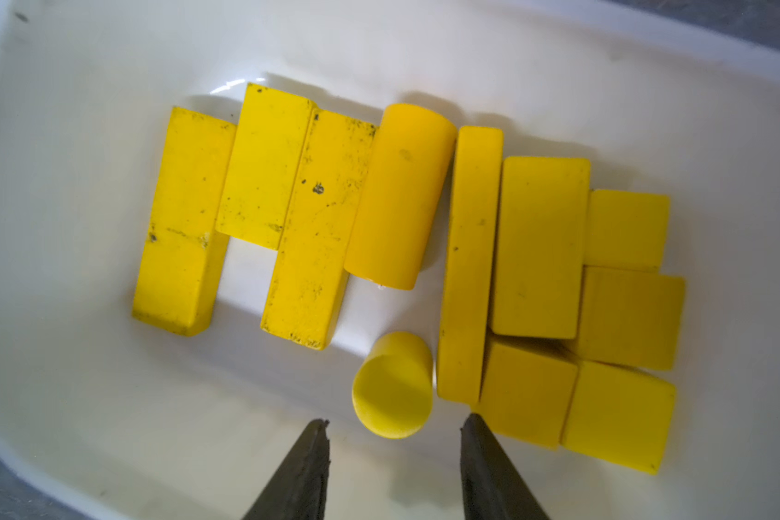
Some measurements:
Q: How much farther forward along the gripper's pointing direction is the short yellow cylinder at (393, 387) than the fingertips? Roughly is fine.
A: Around 2 centimetres
